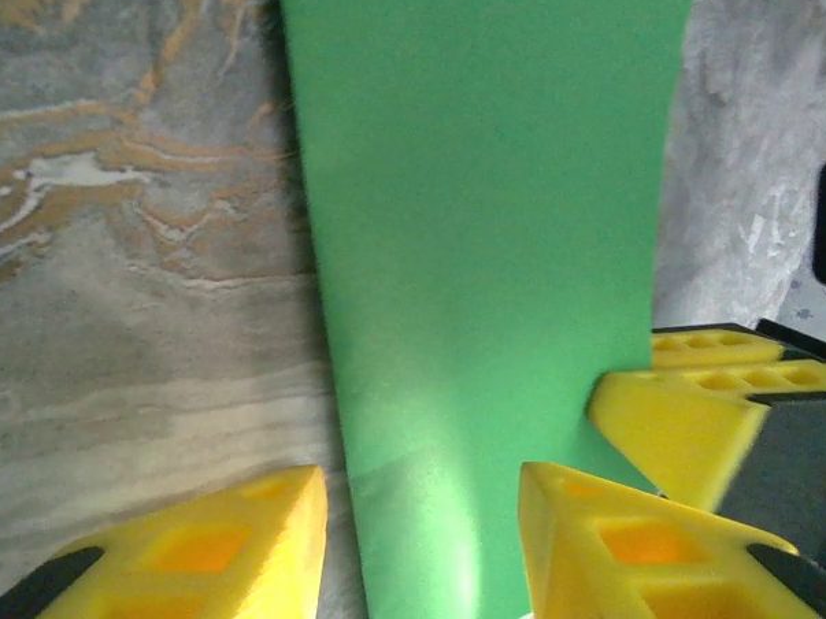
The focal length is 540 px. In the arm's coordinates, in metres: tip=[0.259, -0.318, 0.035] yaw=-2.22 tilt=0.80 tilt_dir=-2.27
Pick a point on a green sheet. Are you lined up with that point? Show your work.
Green sheet: at (482, 102)
Spot straight below the gripper: (352, 442)
Gap right in the image ≈ 0.032 m
Gap up in the image ≈ 0.060 m
Image right, in the arm's axes = (cos(yaw), sin(yaw)) = (cos(-2.22), sin(-2.22)) = (-0.605, -0.797)
Image up, in the arm's axes = (-sin(yaw), cos(yaw)) = (0.797, -0.605)
Move = gap right × image right + gap up × image up = 0.032 × (-0.605, -0.797) + 0.060 × (0.797, -0.605) = (0.028, -0.062) m
Target = tip + move = (0.259, -0.318) + (0.028, -0.062) = (0.287, -0.380) m
Distance to move = √(0.028² + (-0.062)²) = 0.068 m
Lined up (within 0.02 m)? 0.068 ≥ 0.02, so no
